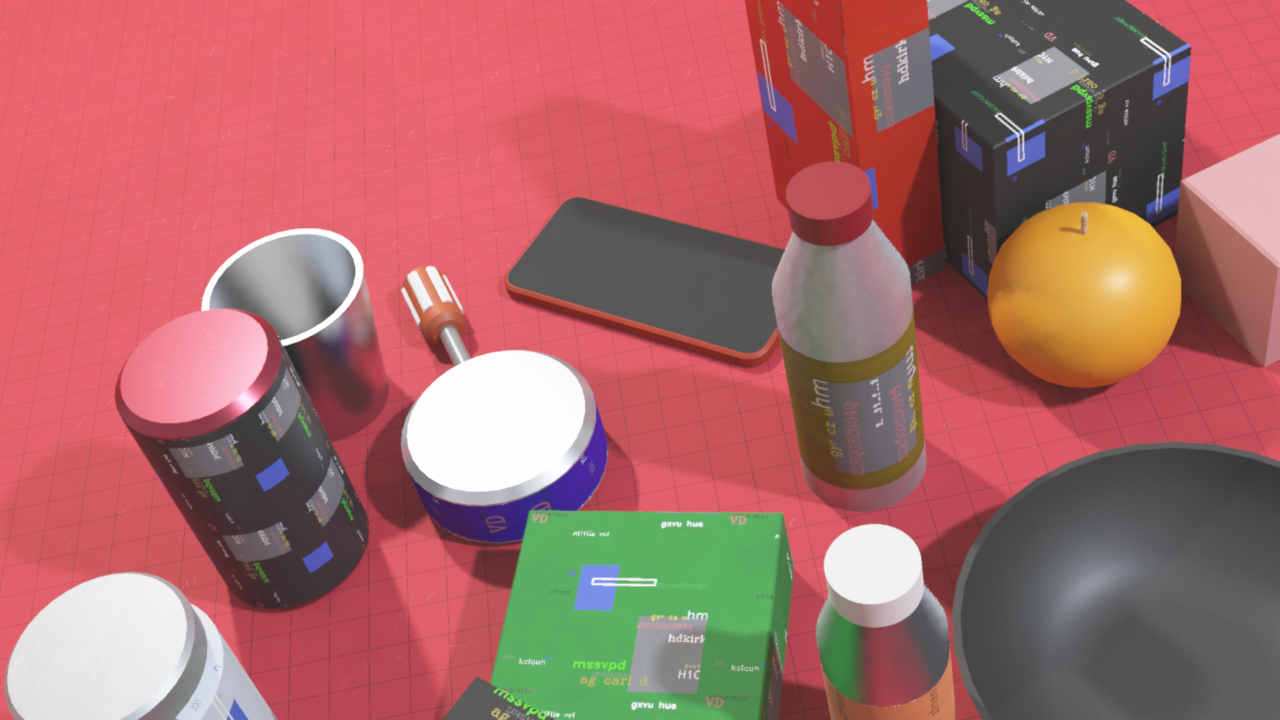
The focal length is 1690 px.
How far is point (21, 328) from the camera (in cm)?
86.2
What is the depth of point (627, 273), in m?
0.797
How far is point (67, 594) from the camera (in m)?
0.557
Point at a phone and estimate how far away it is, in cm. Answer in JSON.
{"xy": [653, 279], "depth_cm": 79.2}
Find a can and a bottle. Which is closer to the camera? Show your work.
Can: at (504, 444), depth ≈ 70.4 cm
Bottle: at (848, 344), depth ≈ 61.6 cm
Compare the depths: 61.6 < 70.4
Closer: bottle
